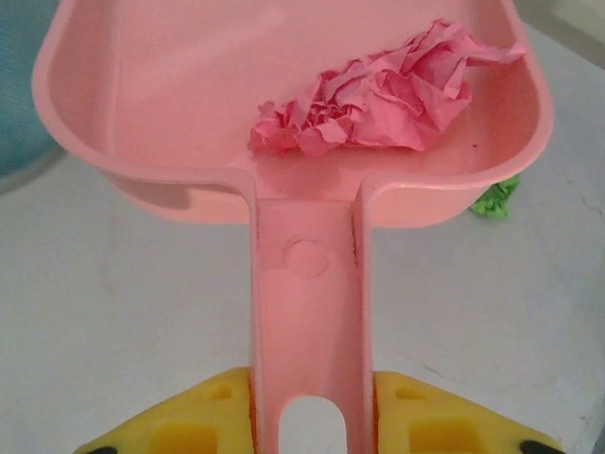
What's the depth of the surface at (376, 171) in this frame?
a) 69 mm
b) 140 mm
b

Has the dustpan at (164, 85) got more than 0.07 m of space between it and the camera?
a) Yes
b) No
a

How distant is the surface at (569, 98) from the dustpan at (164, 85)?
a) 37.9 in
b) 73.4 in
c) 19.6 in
c

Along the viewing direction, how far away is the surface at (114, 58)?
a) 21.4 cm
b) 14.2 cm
b

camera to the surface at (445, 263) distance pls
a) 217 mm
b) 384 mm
b

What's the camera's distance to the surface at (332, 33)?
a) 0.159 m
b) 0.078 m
a

